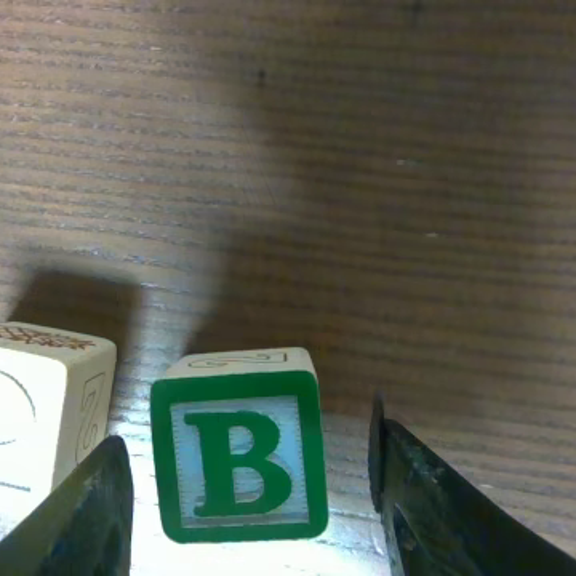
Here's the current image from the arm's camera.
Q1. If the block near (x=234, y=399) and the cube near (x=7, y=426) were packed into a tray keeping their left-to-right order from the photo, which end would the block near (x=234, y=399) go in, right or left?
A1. right

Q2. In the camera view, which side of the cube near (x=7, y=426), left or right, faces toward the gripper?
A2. right

